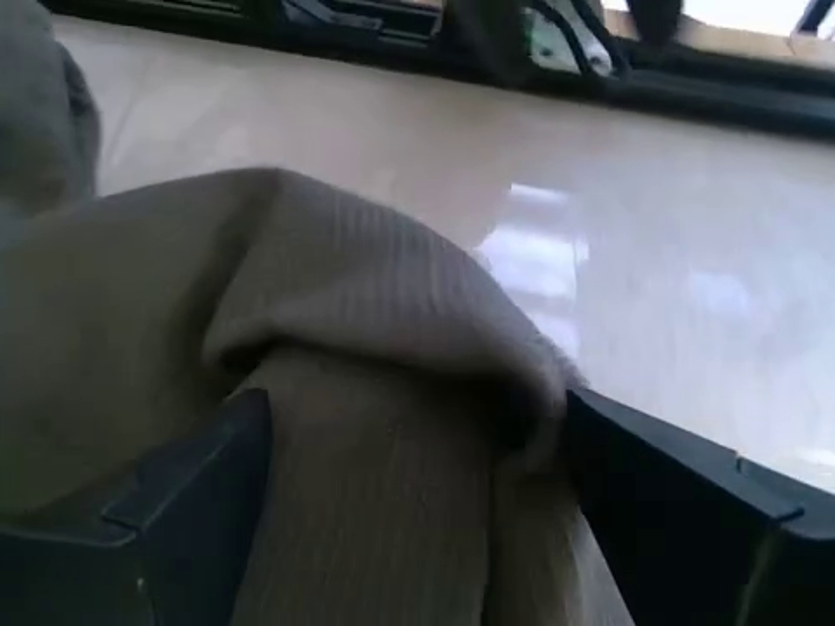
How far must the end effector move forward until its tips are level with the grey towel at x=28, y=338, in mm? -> approximately 37 mm
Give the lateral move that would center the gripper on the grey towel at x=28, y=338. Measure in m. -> left: 0.097 m
